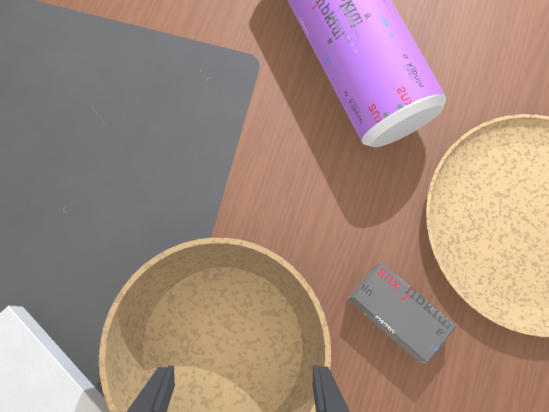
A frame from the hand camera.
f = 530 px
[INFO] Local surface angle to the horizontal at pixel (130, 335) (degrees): 78 deg
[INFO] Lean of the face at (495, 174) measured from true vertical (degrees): 90 deg
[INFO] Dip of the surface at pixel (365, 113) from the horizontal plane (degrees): 60 deg
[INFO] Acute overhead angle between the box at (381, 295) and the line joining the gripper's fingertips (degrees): 42 deg
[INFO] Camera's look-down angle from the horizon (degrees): 77 deg
